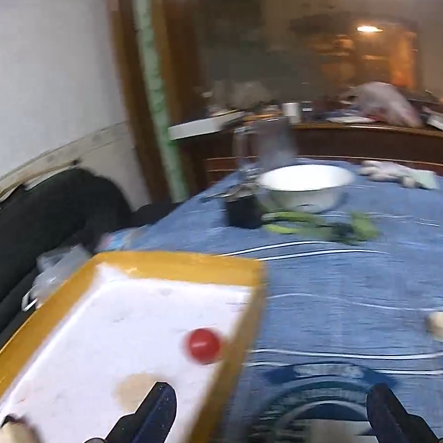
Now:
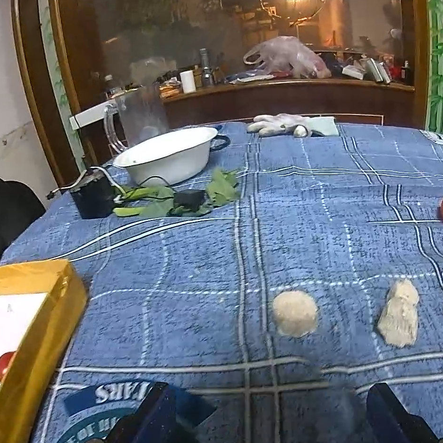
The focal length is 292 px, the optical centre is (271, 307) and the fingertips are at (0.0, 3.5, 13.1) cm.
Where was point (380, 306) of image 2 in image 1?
out of view
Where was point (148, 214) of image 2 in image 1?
[306, 236]
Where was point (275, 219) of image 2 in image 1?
[415, 259]
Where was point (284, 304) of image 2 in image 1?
[440, 319]
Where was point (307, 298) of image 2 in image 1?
out of view
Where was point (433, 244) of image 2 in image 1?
out of view
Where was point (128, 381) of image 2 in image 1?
[325, 362]
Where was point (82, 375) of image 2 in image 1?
[278, 356]
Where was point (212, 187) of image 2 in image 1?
[359, 224]
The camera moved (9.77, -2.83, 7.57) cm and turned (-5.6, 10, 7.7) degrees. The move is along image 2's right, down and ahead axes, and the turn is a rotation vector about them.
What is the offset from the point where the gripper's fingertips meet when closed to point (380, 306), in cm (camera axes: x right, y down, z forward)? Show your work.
Same point in image 1: out of view, so can't triangulate
Depth ~ 18.3 cm
Right of the camera ~ 7.2 cm
Down from the camera ~ -0.1 cm
Offset = (right, down, depth) - fingertips = (7.2, -0.1, 18.3) - (0.0, 3.5, 13.1) = (7.2, -3.6, 5.2) cm
Would closing now pinch that exact spot? no
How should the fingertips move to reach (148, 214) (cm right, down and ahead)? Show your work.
Same point in image 1: (306, 236)
Lens distortion: too large to triangulate
Depth ~ 28.3 cm
Right of the camera ~ -13.3 cm
Down from the camera ~ -10.1 cm
Offset = (right, down, depth) - fingertips = (-13.3, -10.1, 28.3) - (0.0, 3.5, 13.1) = (-13.3, -13.6, 15.2) cm
Would closing now pinch that exact spot? no
